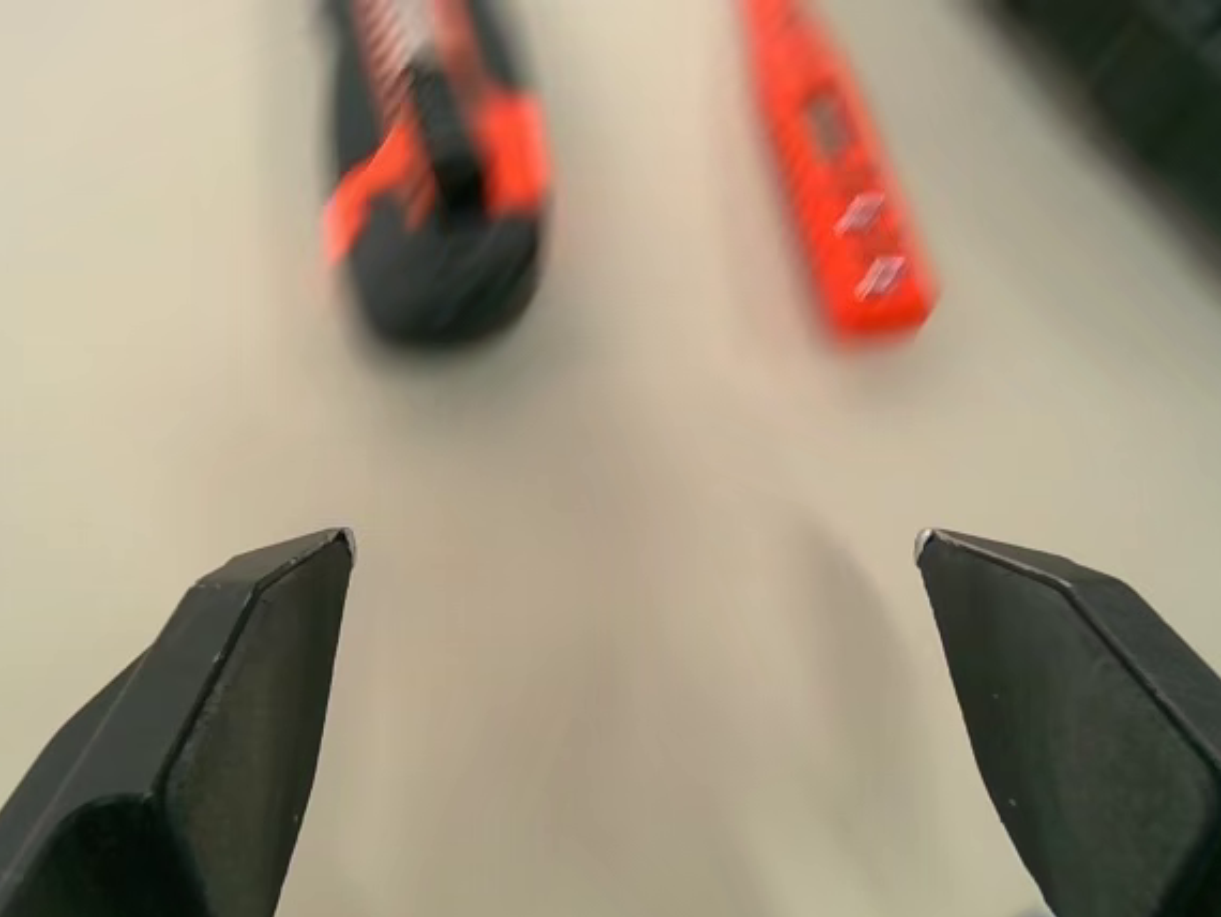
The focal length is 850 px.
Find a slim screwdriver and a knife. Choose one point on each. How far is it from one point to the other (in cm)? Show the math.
Slim screwdriver: at (827, 181), depth ≈ 14.9 cm
Knife: at (431, 196), depth ≈ 13.7 cm
Gap across the image ≈ 6.8 cm
Depth gap = 14.9 - 13.7 = 1.2 cm
Distance = √(gap across the image² + depth gap²) = √(6.8² + 1.2²) = 6.9 cm
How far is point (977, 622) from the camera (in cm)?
9.0
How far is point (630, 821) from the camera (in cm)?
11.9
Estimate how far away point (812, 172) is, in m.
0.151
